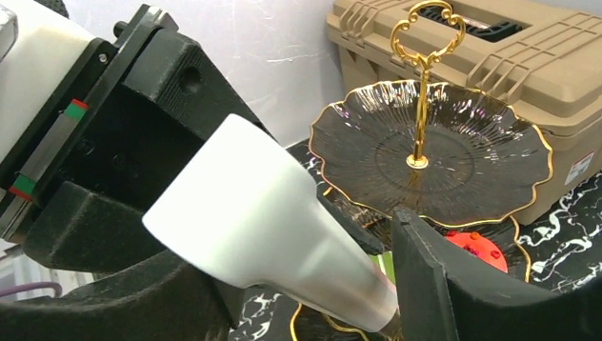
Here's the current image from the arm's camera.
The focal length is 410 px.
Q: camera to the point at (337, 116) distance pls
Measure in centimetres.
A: Roughly 32.4 cm.
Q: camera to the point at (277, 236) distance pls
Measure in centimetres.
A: Roughly 8.1 cm.
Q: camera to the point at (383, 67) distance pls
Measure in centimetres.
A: Roughly 59.7 cm.
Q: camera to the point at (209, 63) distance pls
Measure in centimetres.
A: Roughly 12.8 cm.
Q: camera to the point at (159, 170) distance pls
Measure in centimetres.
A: Roughly 14.9 cm.
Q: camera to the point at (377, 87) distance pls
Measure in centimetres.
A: Roughly 34.1 cm.
